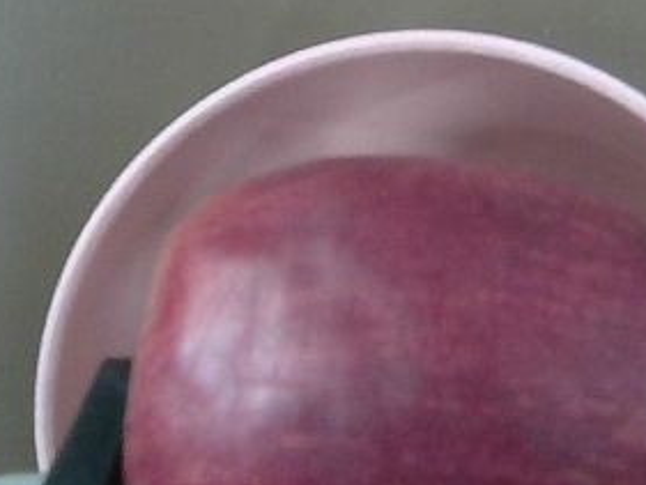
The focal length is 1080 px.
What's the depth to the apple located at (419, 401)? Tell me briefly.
Looks like 11.7 cm.
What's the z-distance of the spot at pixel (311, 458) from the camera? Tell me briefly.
I'd say 11.6 cm.
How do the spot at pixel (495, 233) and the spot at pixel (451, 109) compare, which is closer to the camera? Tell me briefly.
Should be the spot at pixel (495, 233).
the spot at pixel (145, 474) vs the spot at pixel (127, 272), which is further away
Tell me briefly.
I'd go with the spot at pixel (127, 272).
